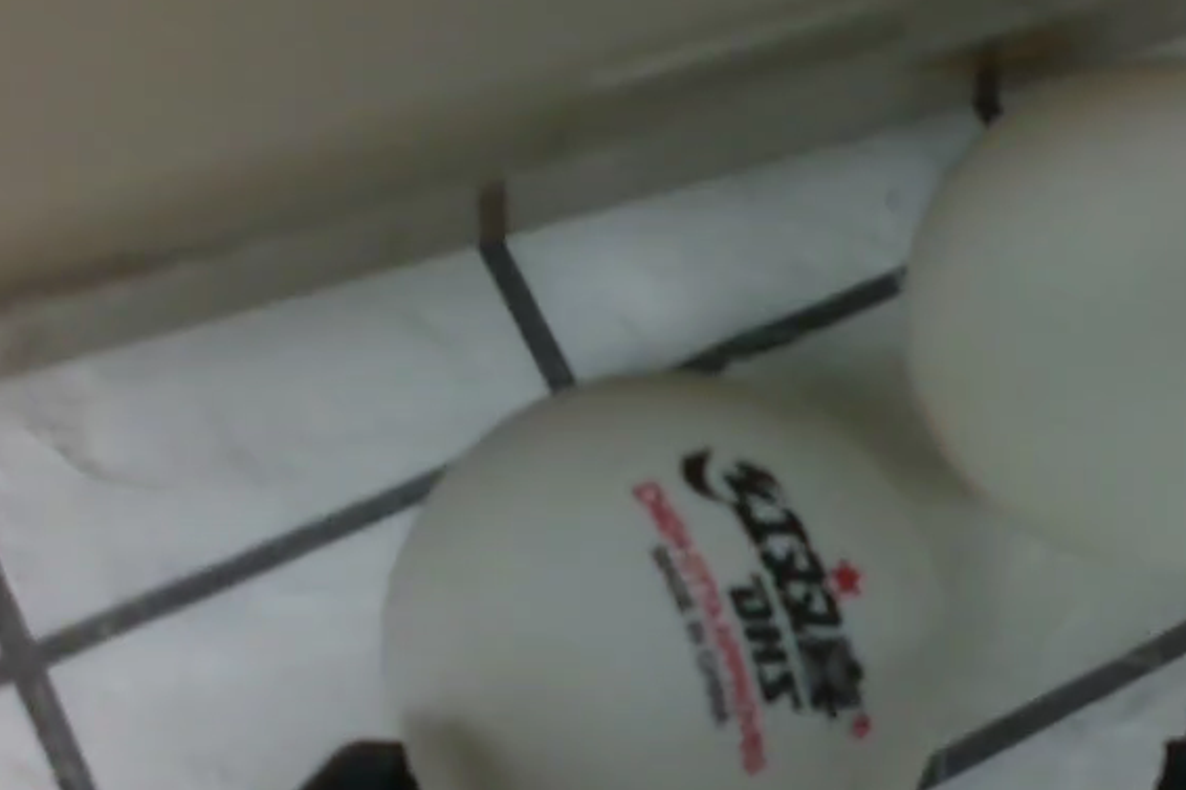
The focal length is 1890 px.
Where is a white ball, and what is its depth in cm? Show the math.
Pixel: (1172, 275)
Edges: (1170, 66), (1170, 564)
Size in the image = 564 - 66 = 498 px
Real size: about 3.8 cm
Distance from the camera = focal length * real size / size in the image = 1890 * 3.8 / 498 = 14.4 cm
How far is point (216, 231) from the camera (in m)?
0.071
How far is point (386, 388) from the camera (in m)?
0.160
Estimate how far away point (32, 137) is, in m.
0.068
